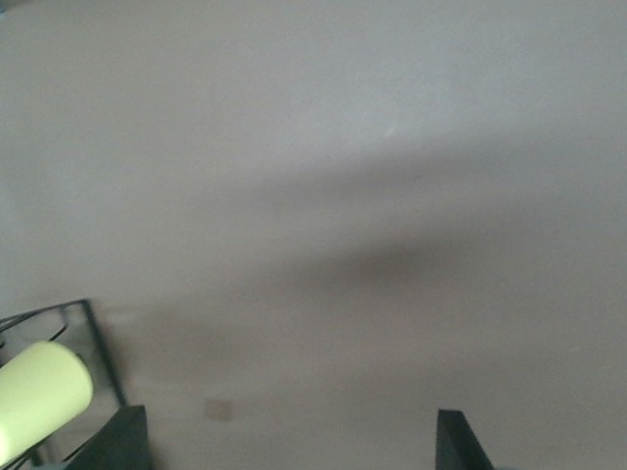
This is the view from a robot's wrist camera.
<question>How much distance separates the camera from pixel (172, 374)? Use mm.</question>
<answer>Approx. 511 millimetres.</answer>
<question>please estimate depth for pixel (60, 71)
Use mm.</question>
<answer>Approx. 462 millimetres.</answer>
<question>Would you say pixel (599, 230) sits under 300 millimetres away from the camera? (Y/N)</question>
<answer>N.</answer>
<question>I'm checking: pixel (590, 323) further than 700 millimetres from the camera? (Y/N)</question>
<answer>N.</answer>
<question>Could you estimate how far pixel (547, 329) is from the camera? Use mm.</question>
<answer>Approx. 442 millimetres.</answer>
